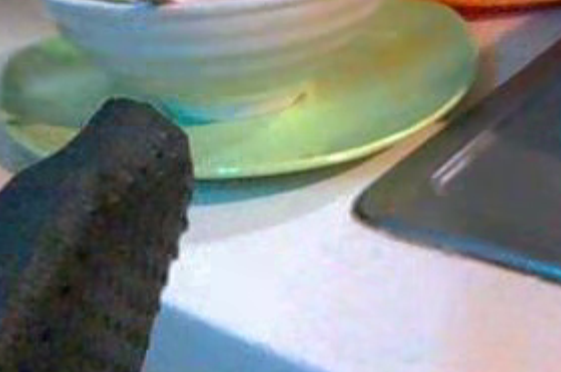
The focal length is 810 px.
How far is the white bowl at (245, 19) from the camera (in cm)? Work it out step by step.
Physical span ≈ 12.3 cm
Edges: (66, 37), (377, 6)
Span in the image = √((377 - 66)² + (37 - 6)²) = 313 px
Distance = focal length × physical span / span in the image = 810 × 12.3 / 313 = 31.8 cm
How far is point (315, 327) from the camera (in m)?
0.23
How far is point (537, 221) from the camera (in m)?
0.27
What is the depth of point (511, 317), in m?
0.23
